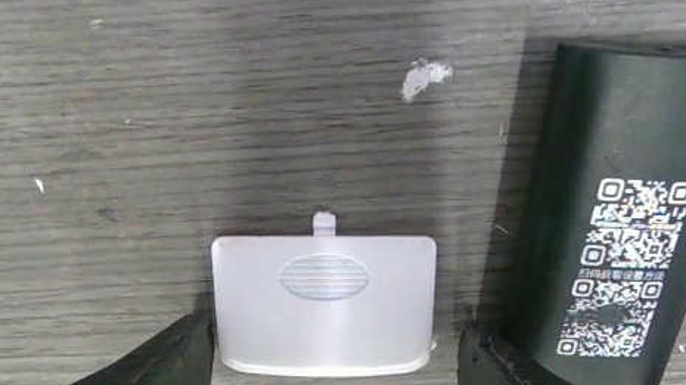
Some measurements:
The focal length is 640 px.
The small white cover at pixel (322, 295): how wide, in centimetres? Somewhere near 4.8 cm.
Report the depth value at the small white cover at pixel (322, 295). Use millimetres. I'd say 140 mm.
